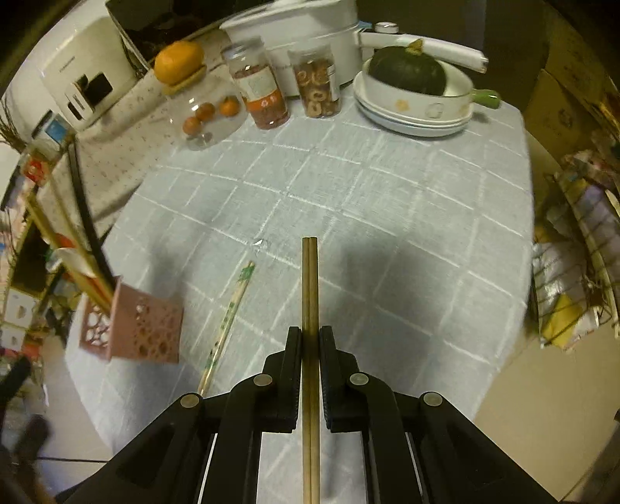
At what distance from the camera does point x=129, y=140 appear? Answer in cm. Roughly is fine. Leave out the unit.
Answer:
42
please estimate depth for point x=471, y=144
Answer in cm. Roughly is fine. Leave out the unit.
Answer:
24
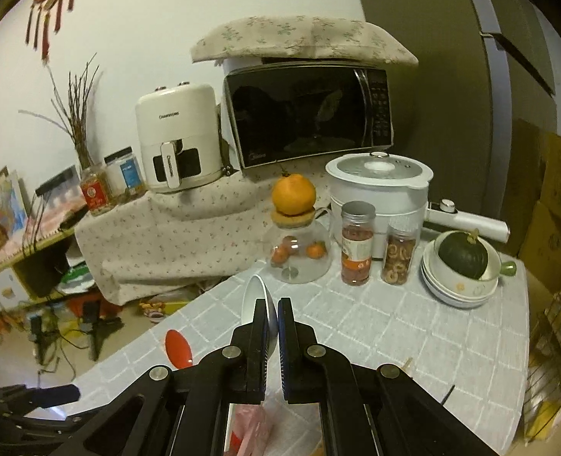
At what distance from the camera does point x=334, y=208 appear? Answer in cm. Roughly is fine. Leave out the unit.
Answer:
49
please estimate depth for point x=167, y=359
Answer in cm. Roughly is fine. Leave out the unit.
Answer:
31
